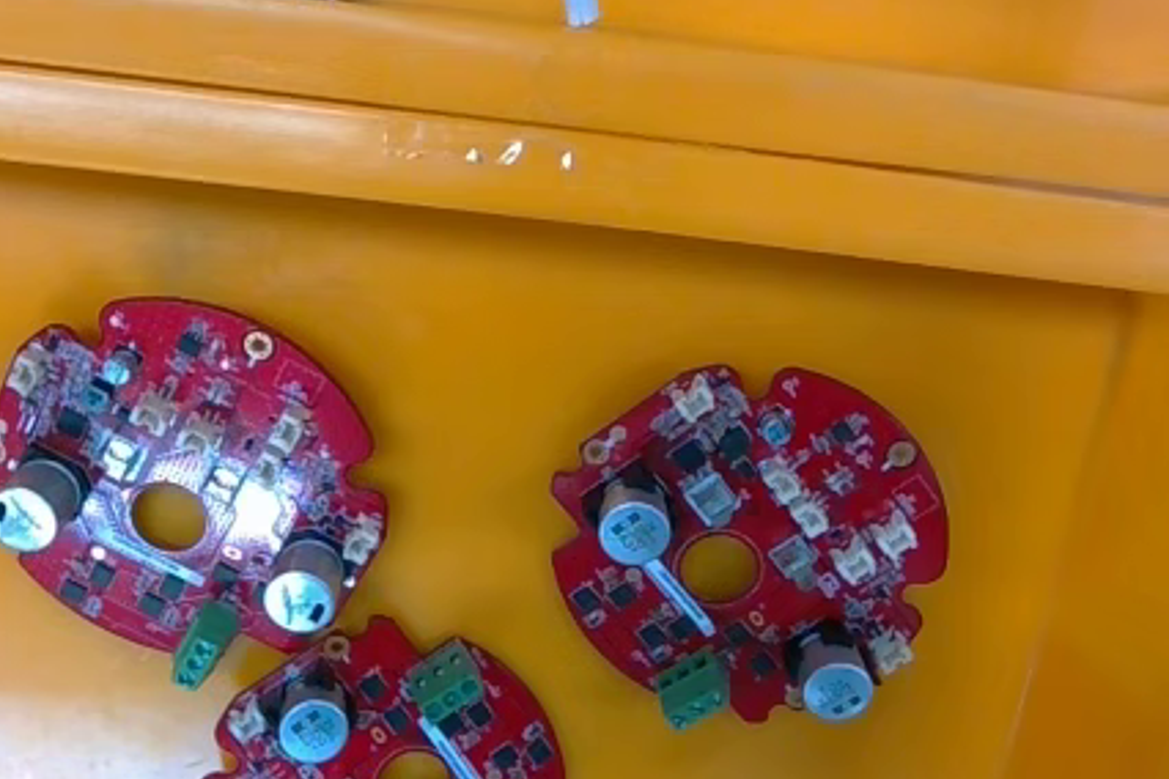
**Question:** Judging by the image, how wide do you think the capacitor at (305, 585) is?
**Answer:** 1.6 cm

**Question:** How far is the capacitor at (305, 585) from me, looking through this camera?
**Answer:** 23.5 cm

